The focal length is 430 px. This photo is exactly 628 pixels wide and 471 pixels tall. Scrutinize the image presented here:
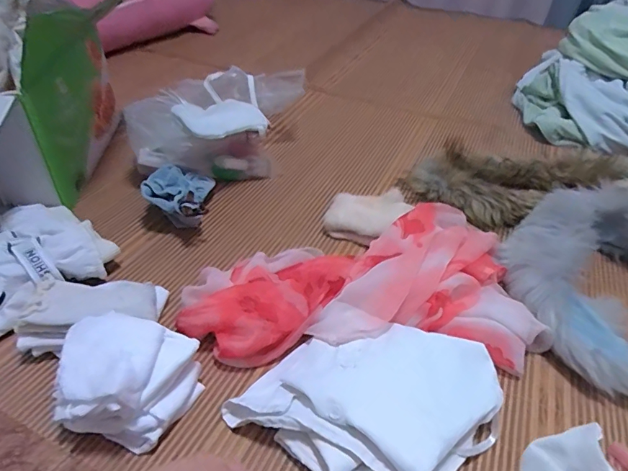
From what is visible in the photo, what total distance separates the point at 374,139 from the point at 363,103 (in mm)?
155

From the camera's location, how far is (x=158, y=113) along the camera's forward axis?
648 mm

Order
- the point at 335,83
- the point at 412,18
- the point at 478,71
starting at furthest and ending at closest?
the point at 412,18
the point at 478,71
the point at 335,83

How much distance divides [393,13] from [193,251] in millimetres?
1064

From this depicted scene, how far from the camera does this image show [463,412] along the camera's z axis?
0.36 metres

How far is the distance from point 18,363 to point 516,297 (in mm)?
543

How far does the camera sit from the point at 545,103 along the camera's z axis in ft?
3.12

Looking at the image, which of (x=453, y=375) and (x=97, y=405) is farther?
(x=453, y=375)

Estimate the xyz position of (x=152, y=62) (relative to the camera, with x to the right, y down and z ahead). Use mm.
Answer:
(-407, -436, 1089)

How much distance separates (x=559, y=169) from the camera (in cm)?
70.4

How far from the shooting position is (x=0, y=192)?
60.8 cm

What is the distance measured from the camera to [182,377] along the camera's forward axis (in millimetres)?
401

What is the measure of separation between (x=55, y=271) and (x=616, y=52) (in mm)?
1128

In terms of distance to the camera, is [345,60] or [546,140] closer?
[546,140]

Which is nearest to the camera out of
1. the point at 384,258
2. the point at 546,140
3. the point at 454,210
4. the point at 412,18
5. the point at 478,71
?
the point at 384,258

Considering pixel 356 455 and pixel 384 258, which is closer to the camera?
pixel 356 455

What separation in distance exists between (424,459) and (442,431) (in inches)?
1.17

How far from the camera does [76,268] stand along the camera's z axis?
49.0 centimetres

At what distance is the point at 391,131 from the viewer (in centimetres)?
85.7

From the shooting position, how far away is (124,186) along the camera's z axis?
67.5 cm

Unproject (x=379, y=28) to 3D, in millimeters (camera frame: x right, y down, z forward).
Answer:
(183, -574, 1201)

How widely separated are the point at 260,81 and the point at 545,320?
57.3 centimetres

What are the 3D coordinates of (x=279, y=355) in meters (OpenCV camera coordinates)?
(-0.036, 0.124, 0.449)
